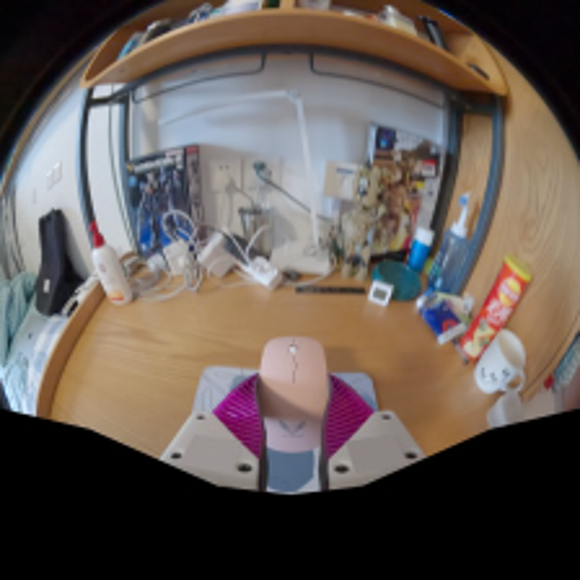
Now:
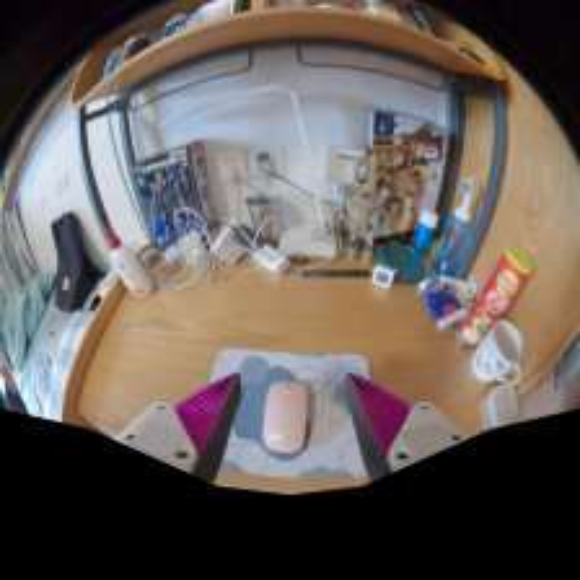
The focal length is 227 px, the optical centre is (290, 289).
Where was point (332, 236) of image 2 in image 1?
[326, 252]
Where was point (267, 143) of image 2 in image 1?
[266, 153]
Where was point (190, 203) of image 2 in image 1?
[180, 207]
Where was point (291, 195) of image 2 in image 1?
[285, 208]
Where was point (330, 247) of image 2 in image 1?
[324, 263]
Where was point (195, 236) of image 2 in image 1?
[182, 244]
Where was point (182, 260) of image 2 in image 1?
[166, 269]
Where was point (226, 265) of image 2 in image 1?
[214, 277]
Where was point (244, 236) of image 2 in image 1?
[236, 246]
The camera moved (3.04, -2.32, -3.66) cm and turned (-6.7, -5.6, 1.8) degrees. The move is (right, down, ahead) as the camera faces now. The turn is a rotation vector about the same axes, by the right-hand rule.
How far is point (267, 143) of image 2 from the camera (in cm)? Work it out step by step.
Match in image 1: (266, 153)
Lens distortion: too large to triangulate
Depth by eye ≈ 48.0 cm
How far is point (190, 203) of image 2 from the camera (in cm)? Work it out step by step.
Match in image 1: (180, 207)
Lens distortion: too large to triangulate
Depth by eye ≈ 52.5 cm
